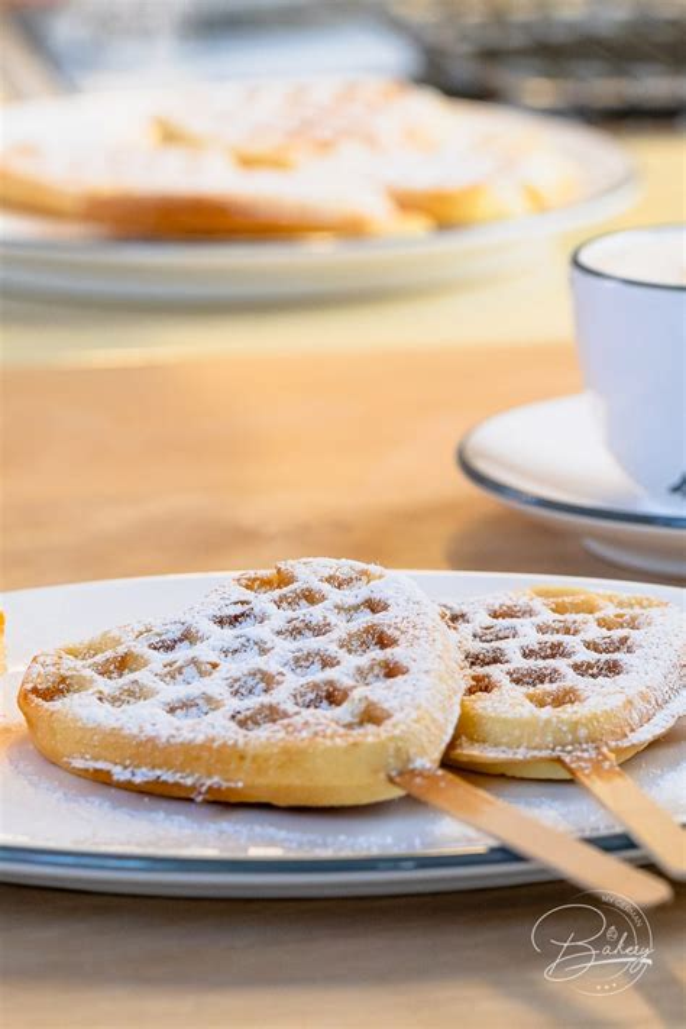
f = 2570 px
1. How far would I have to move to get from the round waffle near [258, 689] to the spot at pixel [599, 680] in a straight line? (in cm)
7.1 centimeters.
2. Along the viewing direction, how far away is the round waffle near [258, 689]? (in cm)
52.4 centimeters.
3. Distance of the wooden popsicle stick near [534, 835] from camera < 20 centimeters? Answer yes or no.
No.
